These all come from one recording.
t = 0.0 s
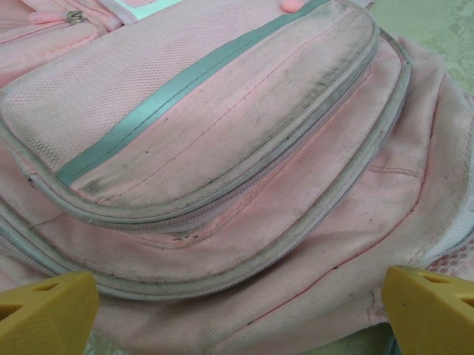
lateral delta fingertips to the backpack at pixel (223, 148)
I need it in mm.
left 8
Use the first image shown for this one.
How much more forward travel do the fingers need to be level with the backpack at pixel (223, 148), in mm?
49
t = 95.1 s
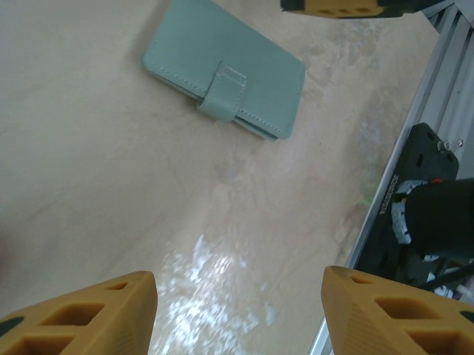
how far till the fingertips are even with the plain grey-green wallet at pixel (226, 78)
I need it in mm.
128
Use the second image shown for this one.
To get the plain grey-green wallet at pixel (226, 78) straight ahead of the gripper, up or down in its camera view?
up
